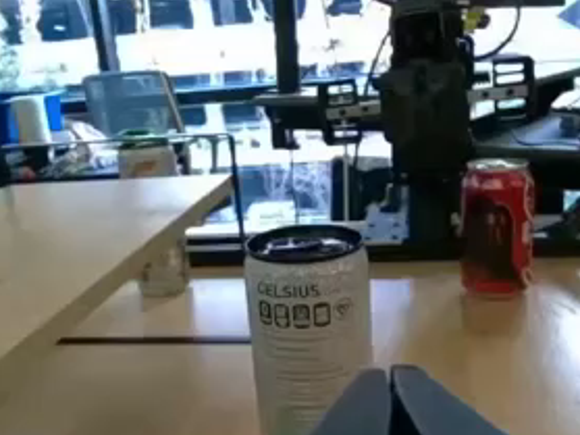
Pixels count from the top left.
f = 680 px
For an arm entering from the left edge of the camera's view, which of the white can near (x=146, y=157) or the Coca-Cola can near (x=497, y=180) is first in line?
A. the white can
B. the Coca-Cola can
A. the white can

In a mirrored copy of this image, which would be further right, the Coca-Cola can near (x=497, y=180) or the white can near (x=146, y=157)?
A. the white can
B. the Coca-Cola can
A. the white can

